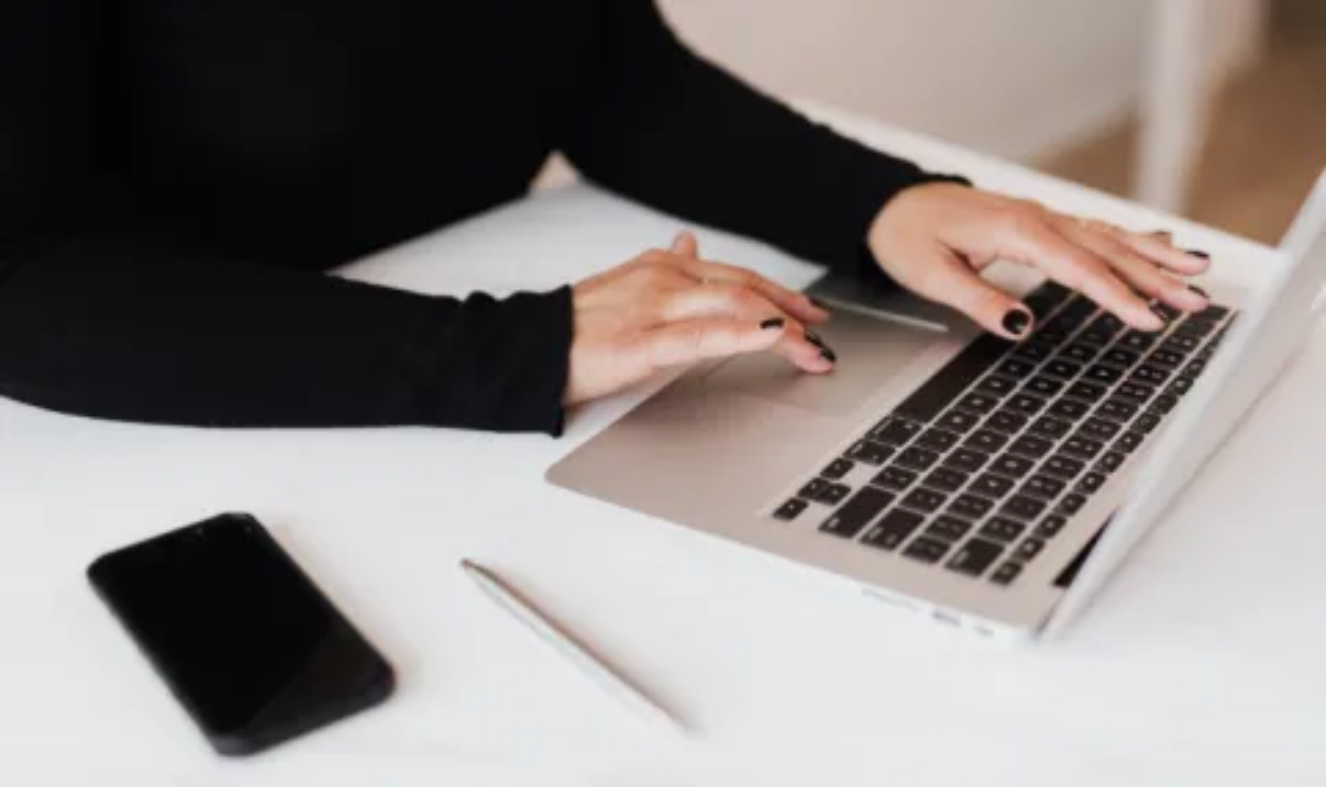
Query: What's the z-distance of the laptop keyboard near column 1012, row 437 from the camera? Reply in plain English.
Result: It's roughly 1.27 meters from the lens.
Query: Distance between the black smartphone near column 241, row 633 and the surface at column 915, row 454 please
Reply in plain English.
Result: I get 0.33 meters.
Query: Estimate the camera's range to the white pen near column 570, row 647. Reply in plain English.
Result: Close to 1.14 meters.
